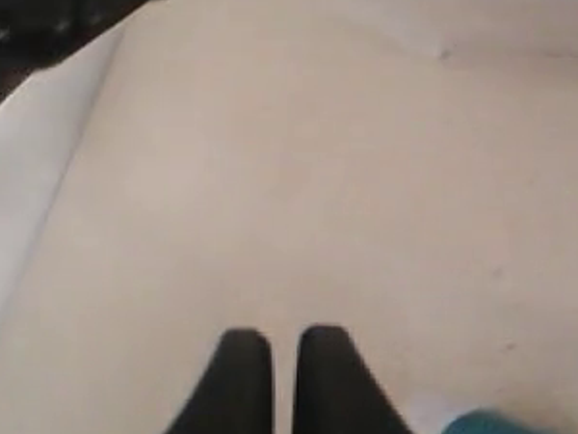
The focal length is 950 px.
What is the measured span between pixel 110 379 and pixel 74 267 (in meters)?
0.187

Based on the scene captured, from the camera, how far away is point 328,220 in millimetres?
431

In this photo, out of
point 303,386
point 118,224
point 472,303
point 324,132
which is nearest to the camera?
point 303,386

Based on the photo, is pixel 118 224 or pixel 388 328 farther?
pixel 118 224

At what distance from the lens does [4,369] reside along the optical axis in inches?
32.09

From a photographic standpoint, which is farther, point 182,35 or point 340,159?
point 182,35

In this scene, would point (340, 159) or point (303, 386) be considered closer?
point (303, 386)

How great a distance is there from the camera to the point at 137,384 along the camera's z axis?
55.5 cm

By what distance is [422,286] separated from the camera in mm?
353

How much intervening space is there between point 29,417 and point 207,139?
0.827 ft

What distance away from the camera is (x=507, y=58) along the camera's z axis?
1.169 feet

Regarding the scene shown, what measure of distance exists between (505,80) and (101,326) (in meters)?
0.380

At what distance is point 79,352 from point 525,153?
42.1cm

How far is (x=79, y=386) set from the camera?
0.638m

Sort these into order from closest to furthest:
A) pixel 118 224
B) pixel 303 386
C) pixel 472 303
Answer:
pixel 303 386, pixel 472 303, pixel 118 224

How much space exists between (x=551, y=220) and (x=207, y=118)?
35.3 cm

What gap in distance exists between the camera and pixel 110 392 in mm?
586

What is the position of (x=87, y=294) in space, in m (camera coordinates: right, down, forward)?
(-0.148, 0.056, 0.703)

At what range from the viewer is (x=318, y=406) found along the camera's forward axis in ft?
0.318

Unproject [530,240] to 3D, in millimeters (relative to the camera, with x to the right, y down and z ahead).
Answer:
(79, 7, 312)

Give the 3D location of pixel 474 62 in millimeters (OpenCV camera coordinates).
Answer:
(74, -61, 375)

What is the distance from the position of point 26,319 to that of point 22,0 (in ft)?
1.865

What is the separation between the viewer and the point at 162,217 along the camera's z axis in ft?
2.048
